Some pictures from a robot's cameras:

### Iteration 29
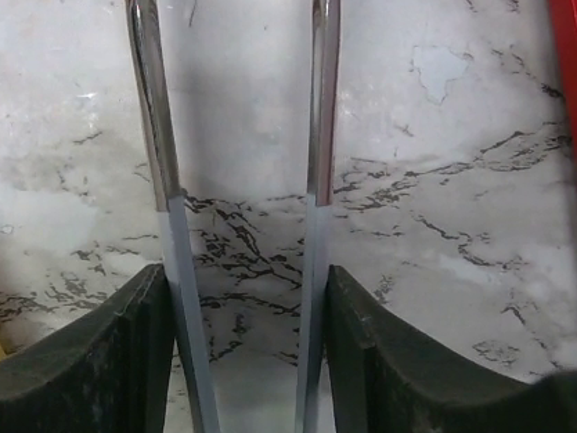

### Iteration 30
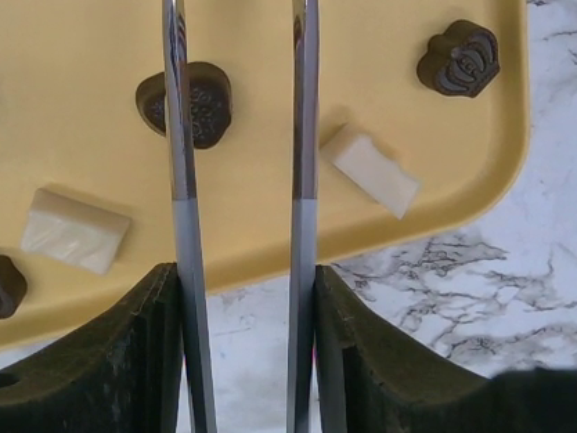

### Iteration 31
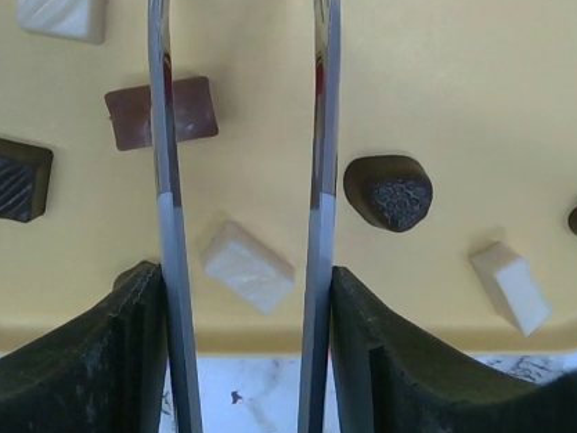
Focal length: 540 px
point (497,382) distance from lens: 70mm.
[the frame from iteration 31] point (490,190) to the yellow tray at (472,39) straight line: 63mm.
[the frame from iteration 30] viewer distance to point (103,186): 202mm.
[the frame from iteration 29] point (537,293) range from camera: 161mm.
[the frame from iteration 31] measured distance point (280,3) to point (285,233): 89mm.
